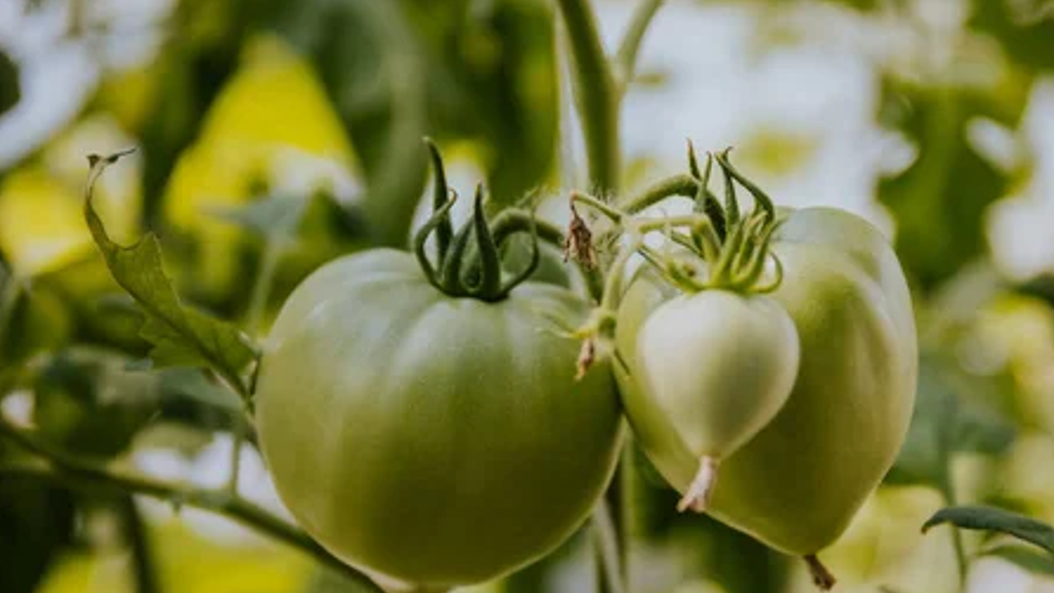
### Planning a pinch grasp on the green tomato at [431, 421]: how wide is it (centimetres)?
7.3

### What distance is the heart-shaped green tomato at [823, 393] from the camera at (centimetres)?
39.2

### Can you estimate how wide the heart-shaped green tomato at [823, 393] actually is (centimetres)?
6.0

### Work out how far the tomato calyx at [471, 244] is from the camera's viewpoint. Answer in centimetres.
43.5

